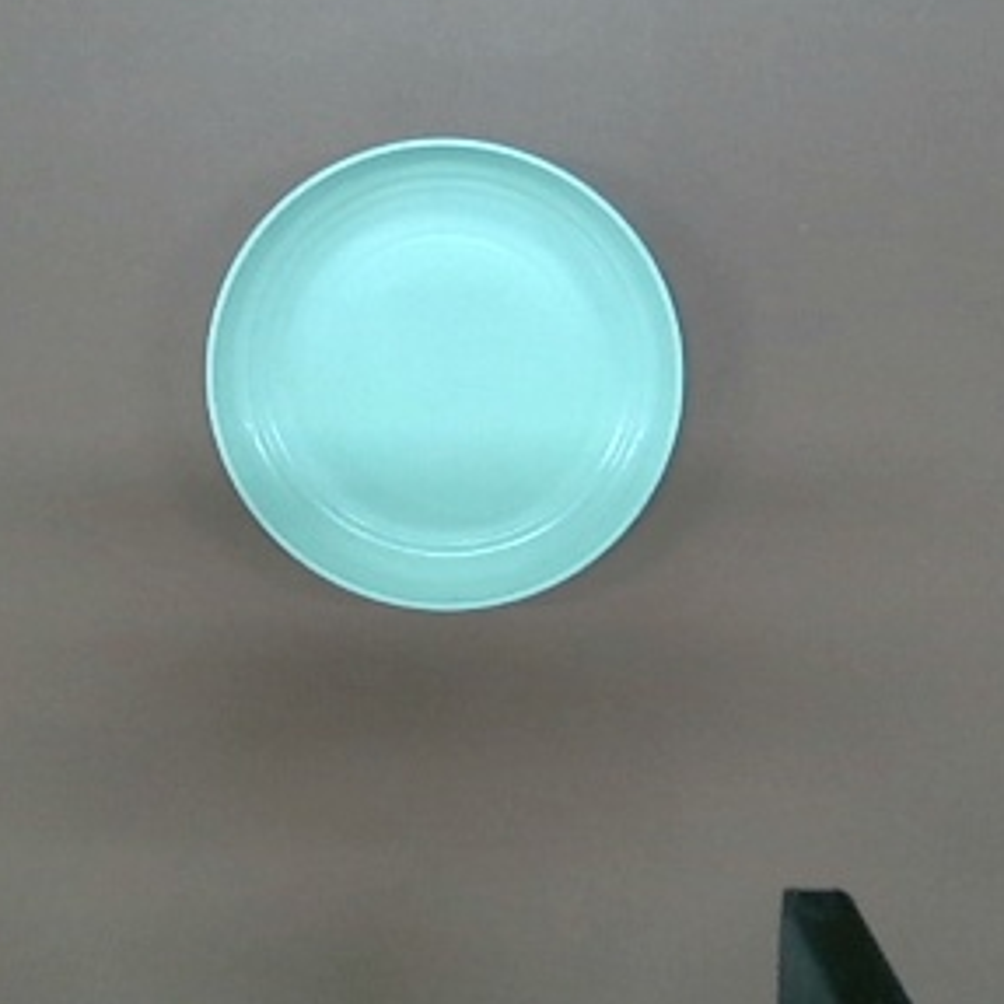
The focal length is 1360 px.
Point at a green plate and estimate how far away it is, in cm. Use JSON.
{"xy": [446, 348], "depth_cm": 57.6}
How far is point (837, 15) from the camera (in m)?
0.557
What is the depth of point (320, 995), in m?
0.636
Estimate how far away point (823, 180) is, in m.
0.569
